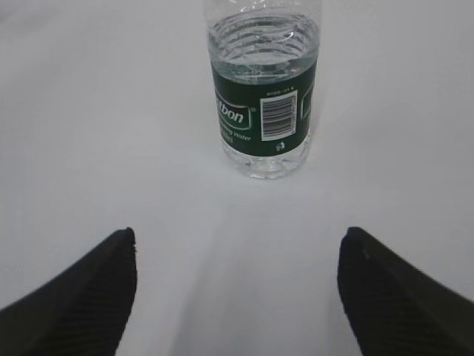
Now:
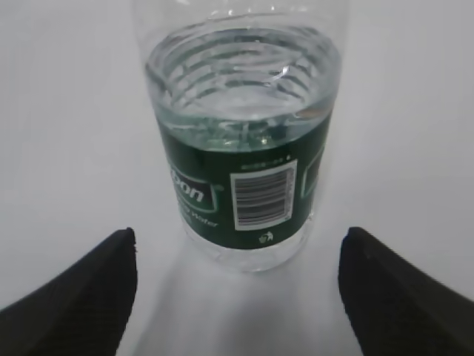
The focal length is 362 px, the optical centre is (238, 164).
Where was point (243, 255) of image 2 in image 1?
[265, 162]
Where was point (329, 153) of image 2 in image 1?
[320, 105]
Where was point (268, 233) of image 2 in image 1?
[281, 143]
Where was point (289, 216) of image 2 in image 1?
[294, 131]
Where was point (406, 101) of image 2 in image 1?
[377, 66]
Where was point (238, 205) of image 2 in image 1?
[264, 121]
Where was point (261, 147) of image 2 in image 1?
[277, 81]
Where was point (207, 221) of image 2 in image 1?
[244, 137]
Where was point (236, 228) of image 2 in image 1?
[262, 139]
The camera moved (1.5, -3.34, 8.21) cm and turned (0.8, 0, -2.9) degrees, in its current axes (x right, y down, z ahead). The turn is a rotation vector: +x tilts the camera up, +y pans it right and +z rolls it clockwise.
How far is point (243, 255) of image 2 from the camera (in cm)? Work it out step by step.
In image 1: (265, 162)
Lens distortion: small
Without the rotation = (265, 162) rotated by (-0.8, 0, 2.9) degrees = (265, 168)
Parallax in y = 168 - 255 = -87 px
Pixels from centre = 168 - 164 = 4 px
Depth = (focal length * move down - pixels from centre * move ahead) / parallax = (362 * (-3.34) - 4 * 8.21) / (-87) = (-1209.08 - 32.84) / (-87) = -1241.92 / (-87) = 14.3 cm
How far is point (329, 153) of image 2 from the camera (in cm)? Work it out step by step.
In image 1: (320, 105)
Lens distortion: small
Without the rotation = (320, 105) rotated by (-0.8, 0, 2.9) degrees = (323, 114)
Parallax in y = 114 - 153 = -39 px
Pixels from centre = 114 - 164 = -50 px
Depth = (focal length * move down - pixels from centre * move ahead) / parallax = (362 * (-3.34) - (-50) * 8.21) / (-39) = (-1209.08 - (-410.5)) / (-39) = -798.58 / (-39) = 20.5 cm
